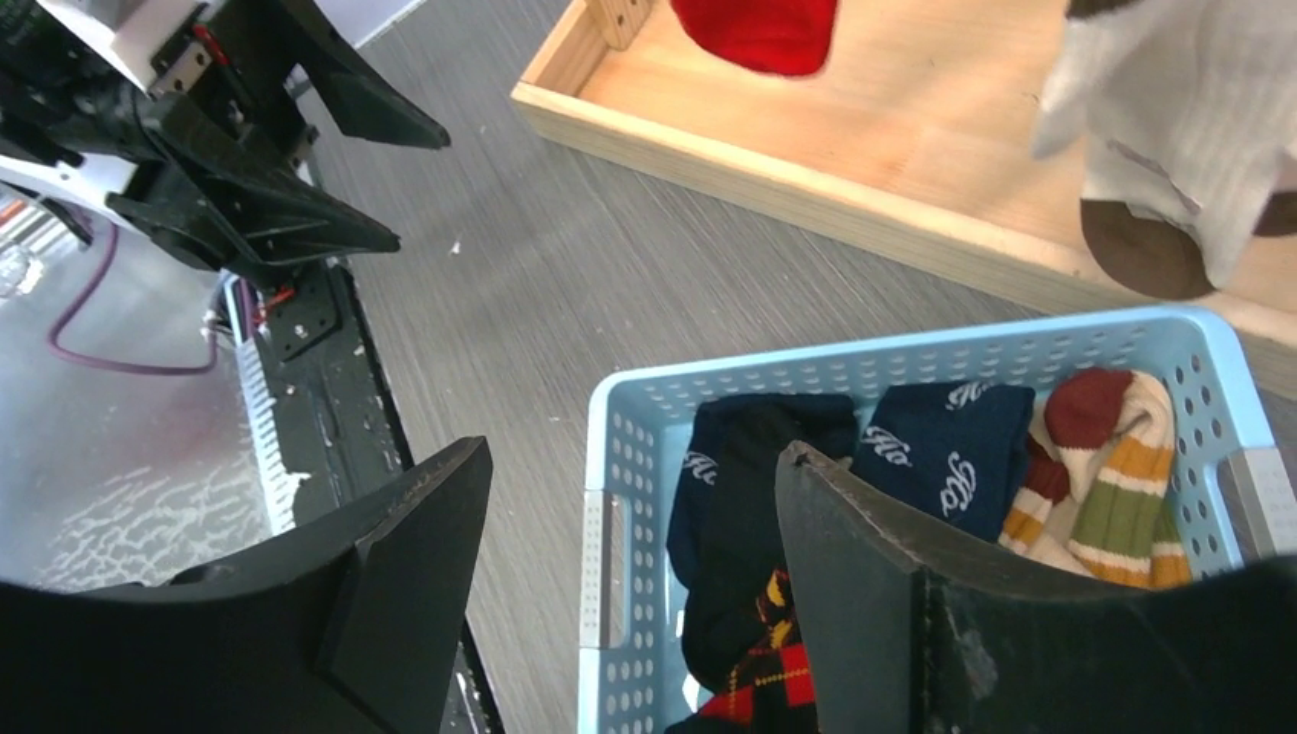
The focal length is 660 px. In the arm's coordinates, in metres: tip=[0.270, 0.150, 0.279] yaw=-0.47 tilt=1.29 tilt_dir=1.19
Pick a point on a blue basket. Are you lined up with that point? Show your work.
Blue basket: pixel (1173, 343)
Spot straight below the gripper: (768, 566)
Offset right in the image ≈ 0.194 m
Offset up in the image ≈ 0.085 m
Image right, in the arm's axes = (cos(yaw), sin(yaw)) = (cos(-0.47), sin(-0.47)) = (0.892, -0.453)
Image up, in the arm's axes = (-sin(yaw), cos(yaw)) = (0.453, 0.892)
Move = offset right × image right + offset up × image up = 0.194 × (0.892, -0.453) + 0.085 × (0.453, 0.892) = (0.212, -0.012) m
Goal = tip + move = (0.270, 0.150) + (0.212, -0.012) = (0.482, 0.138) m
Distance to move = √(0.212² + (-0.012)²) = 0.212 m
Lined up (within 0.02 m)? 0.212 ≥ 0.02, so no
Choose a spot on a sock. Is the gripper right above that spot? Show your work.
Sock: pixel (942, 447)
Spot straight below the gripper: (768, 566)
Offset right in the image ≈ 0.094 m
Offset up in the image ≈ 0.054 m
Image right, in the arm's axes = (cos(yaw), sin(yaw)) = (cos(-0.47), sin(-0.47)) = (0.892, -0.453)
Image up, in the arm's axes = (-sin(yaw), cos(yaw)) = (0.453, 0.892)
Move = offset right × image right + offset up × image up = 0.094 × (0.892, -0.453) + 0.054 × (0.453, 0.892) = (0.108, 0.006) m
Goal = tip + move = (0.270, 0.150) + (0.108, 0.006) = (0.378, 0.156) m
Distance to move = √(0.108² + 0.006²) = 0.108 m
Lined up (within 0.02 m)? 0.108 ≥ 0.02, so no
